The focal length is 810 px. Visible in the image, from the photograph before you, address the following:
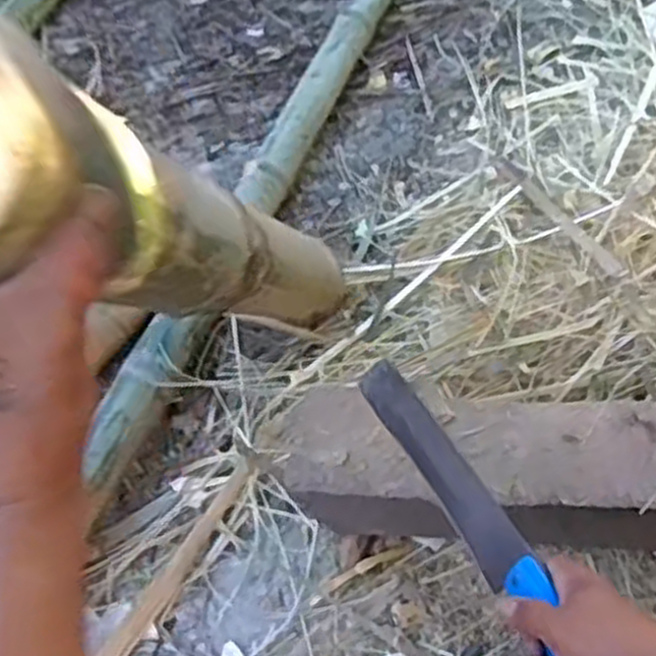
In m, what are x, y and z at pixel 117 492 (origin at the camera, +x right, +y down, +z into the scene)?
(-0.225, 0.185, 0.935)

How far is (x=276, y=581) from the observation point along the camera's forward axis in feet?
2.73

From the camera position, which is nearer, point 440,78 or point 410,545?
point 410,545

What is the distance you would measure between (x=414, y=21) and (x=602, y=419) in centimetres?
85.0

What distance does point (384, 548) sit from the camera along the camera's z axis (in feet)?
2.71

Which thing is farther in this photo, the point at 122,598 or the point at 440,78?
the point at 440,78

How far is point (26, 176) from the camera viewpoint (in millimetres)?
310

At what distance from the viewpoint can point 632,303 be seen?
844 mm

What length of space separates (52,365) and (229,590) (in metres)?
0.58

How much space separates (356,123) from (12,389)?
38.03 inches

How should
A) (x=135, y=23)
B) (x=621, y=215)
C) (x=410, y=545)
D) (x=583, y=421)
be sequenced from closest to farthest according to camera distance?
(x=583, y=421) < (x=410, y=545) < (x=621, y=215) < (x=135, y=23)

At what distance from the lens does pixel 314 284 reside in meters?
0.96

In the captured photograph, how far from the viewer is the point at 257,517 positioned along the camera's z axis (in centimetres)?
86.8

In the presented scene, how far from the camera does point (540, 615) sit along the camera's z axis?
48.1 cm

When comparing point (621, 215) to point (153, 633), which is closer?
point (153, 633)

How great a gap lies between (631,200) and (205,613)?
65.7 cm

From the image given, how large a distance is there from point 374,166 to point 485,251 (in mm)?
245

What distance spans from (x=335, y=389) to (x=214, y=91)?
2.162ft

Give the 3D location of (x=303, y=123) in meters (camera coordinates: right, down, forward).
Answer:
(-0.021, -0.254, 1.140)

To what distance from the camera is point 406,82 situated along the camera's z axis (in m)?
1.25

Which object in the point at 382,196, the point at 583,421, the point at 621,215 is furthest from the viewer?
the point at 382,196

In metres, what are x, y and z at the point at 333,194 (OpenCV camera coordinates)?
(0.014, -0.168, 1.139)

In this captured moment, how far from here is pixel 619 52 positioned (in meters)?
1.19
